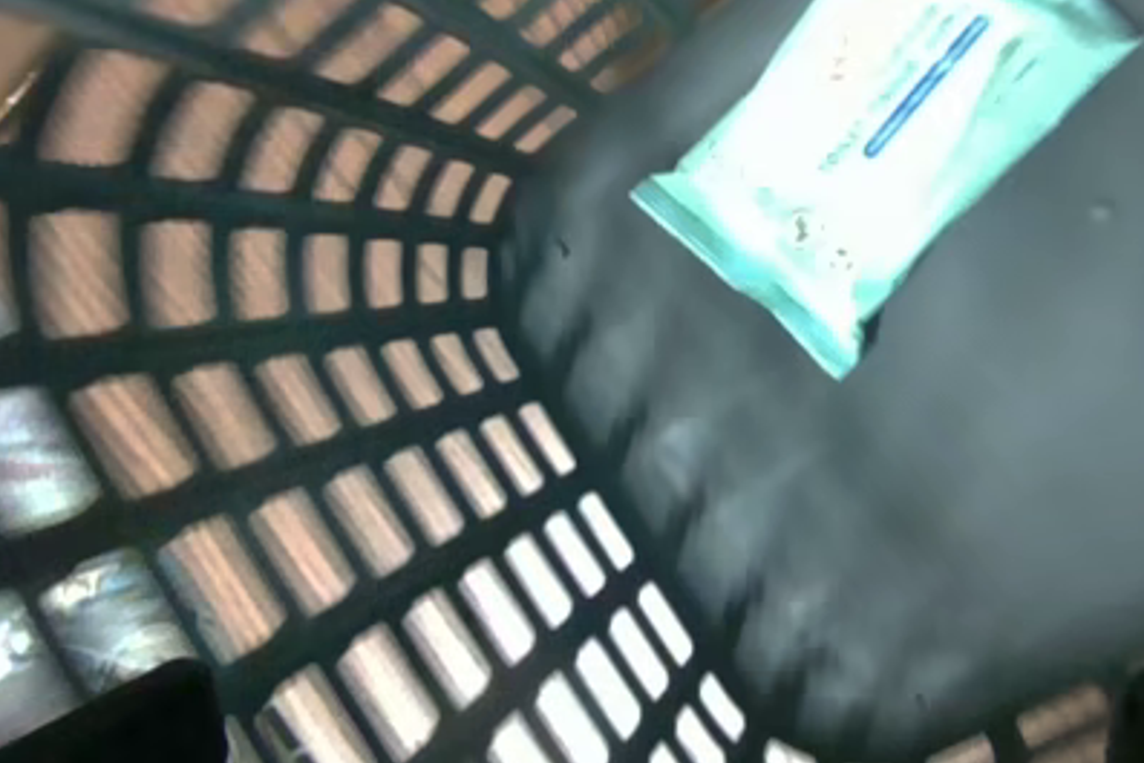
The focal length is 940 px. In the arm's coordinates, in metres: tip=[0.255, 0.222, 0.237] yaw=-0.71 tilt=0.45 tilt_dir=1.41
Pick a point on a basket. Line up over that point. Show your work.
Basket: at (157, 107)
Going straight down, the gripper lands at: (820, 441)
Offset right in the picture ≈ -0.117 m
Offset up in the picture ≈ 0.080 m
Picture right, in the arm's axes = (cos(yaw), sin(yaw)) = (cos(-0.71), sin(-0.71)) = (0.758, -0.652)
Picture up, in the arm's axes = (-sin(yaw), cos(yaw)) = (0.652, 0.758)
Move = offset right * picture right + offset up * picture up = -0.117 * (0.758, -0.652) + 0.080 * (0.652, 0.758) = (-0.037, 0.137) m
Target = tip + move = (0.255, 0.222) + (-0.037, 0.137) = (0.218, 0.359) m
Distance to move = sqrt((-0.037)^2 + 0.137^2) = 0.142 m
Lined up to begin with (within 0.02 m)? 0.142 >= 0.02, so no
